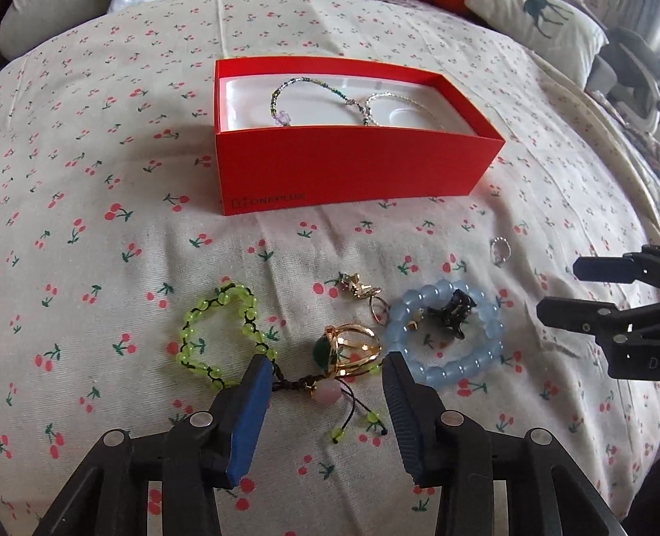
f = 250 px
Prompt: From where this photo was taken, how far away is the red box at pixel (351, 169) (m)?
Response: 0.157 meters

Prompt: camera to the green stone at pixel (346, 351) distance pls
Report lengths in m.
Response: 0.130 meters

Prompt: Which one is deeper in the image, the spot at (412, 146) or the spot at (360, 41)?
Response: The spot at (360, 41)

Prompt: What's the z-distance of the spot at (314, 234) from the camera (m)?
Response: 0.166 meters

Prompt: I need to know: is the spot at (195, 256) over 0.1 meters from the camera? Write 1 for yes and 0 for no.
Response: 1

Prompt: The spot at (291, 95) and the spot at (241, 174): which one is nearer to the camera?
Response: The spot at (241, 174)

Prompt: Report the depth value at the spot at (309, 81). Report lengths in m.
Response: 0.168 meters

